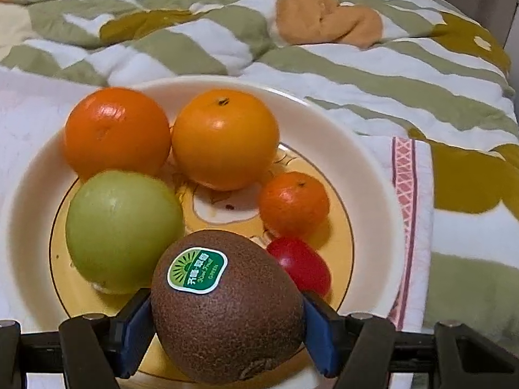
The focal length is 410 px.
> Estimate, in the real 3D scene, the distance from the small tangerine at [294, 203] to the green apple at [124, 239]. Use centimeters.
About 8.4 cm.
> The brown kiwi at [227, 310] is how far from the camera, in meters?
About 0.114 m.
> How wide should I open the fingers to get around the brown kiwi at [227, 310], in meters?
About 0.045 m.
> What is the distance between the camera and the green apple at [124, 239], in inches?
About 6.5 in.
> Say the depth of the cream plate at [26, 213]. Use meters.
About 0.196 m.
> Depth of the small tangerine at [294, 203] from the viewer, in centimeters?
About 19.9 cm.
